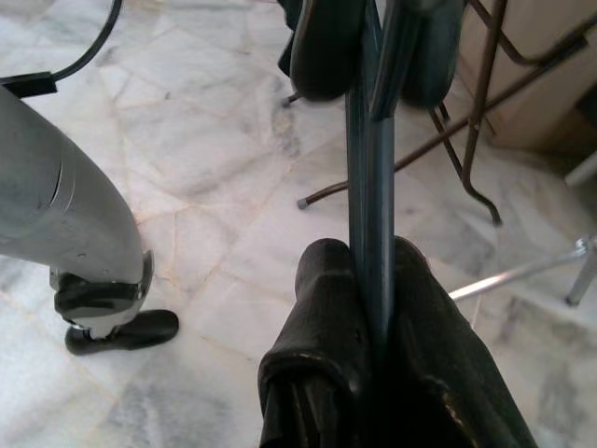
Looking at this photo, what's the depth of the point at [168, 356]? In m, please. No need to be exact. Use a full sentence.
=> The distance between the lens and the point at [168, 356] is 0.70 m.
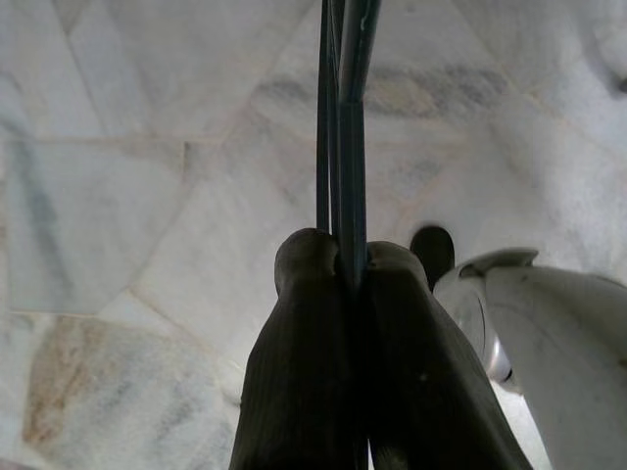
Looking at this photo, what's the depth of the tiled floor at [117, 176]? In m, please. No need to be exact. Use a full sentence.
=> The distance between the lens and the tiled floor at [117, 176] is 0.69 m.
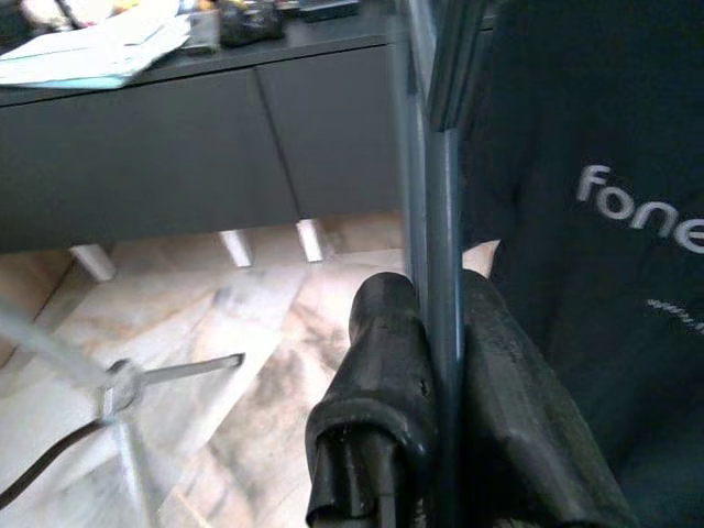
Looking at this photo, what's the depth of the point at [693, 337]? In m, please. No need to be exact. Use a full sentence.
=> The distance between the lens and the point at [693, 337] is 0.35 m.
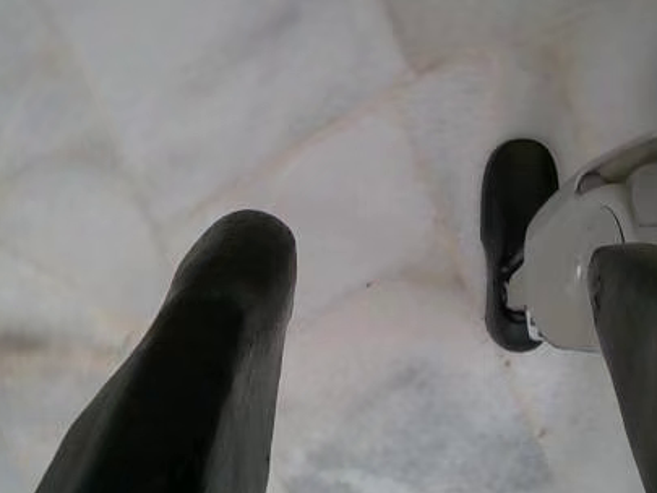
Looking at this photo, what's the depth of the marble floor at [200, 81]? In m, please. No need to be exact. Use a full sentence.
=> The distance between the lens and the marble floor at [200, 81] is 0.62 m.
